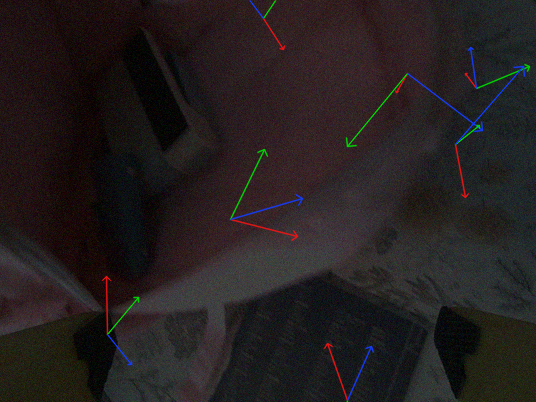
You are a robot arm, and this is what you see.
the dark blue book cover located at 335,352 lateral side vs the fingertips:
Right.
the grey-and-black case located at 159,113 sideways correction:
Left by 3.4 inches.
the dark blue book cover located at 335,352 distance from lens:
9.6 inches.
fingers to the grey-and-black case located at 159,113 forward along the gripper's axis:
7.6 inches.
